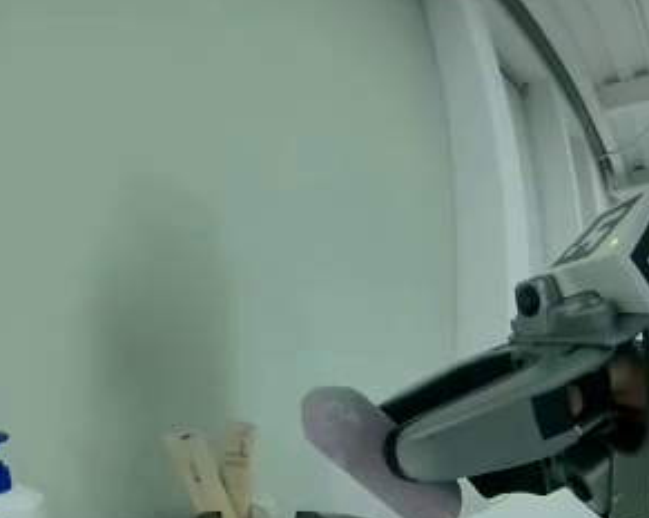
From the camera, how far is point (558,371)?

Roughly 0.125 meters.

Need depth of point (357,197) from the camera.

Roughly 0.875 meters.

How far back from the lens is point (97,186)?

Roughly 0.483 meters.

Looking at this photo, is point (502,369) or point (79,79) farther from where the picture was taken?

Point (79,79).

